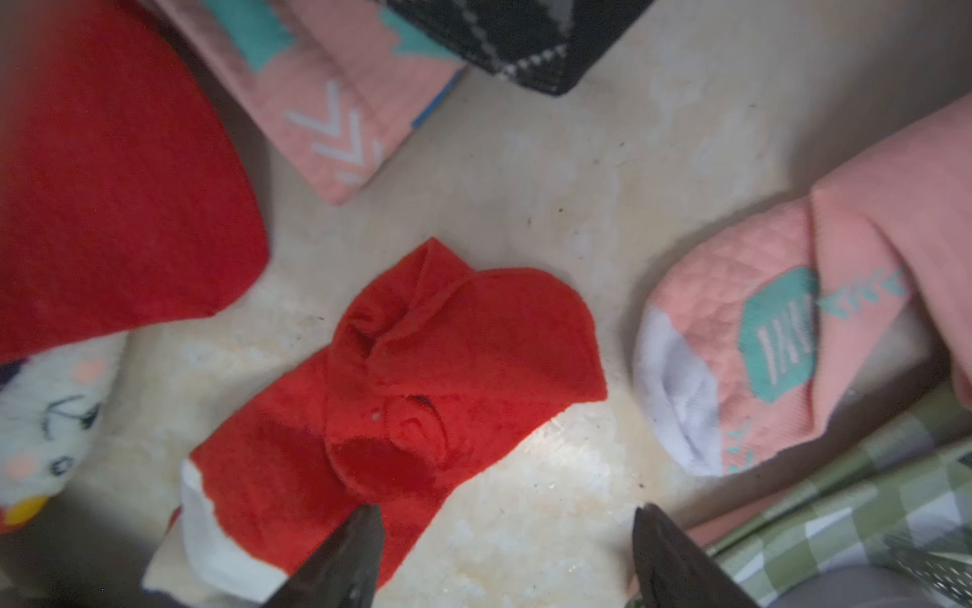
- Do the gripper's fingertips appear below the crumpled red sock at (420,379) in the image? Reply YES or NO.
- YES
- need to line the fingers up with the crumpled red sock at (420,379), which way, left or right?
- left
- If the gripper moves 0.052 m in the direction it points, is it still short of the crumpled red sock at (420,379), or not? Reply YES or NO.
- NO
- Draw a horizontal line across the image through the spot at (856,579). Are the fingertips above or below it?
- above
